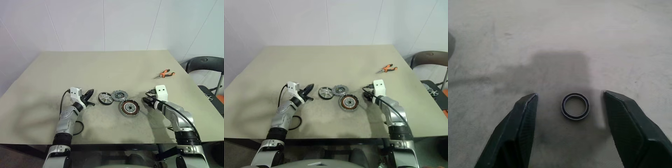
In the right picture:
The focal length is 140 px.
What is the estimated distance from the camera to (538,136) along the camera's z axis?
8.9 cm

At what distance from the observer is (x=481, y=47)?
13.0 cm

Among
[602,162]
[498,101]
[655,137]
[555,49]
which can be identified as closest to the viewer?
[655,137]

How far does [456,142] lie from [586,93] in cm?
9.2

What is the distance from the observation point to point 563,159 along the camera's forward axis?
0.083 m

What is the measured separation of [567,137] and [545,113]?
22mm

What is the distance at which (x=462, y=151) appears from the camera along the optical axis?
8.4cm

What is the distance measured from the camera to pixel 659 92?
10.4 centimetres

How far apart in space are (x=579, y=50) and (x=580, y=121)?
65 mm

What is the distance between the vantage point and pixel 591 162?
0.082m

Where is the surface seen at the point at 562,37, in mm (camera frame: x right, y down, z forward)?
(4, -45, 135)

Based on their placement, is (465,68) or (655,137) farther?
(465,68)

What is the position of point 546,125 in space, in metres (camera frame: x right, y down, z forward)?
(-0.008, 0.028, 0.093)

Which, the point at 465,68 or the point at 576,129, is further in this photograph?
the point at 465,68

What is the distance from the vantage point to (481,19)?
0.150 meters

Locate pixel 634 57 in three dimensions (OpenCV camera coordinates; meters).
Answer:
(0.067, -0.024, 0.121)

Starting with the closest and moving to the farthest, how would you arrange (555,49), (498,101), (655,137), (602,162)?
(655,137) < (602,162) < (498,101) < (555,49)

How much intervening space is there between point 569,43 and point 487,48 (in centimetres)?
7.8

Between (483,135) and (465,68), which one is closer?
(483,135)

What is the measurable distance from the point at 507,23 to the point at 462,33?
0.152ft

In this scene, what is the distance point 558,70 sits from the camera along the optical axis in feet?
0.384

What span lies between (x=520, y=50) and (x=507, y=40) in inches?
0.76

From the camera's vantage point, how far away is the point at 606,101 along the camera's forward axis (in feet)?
0.330
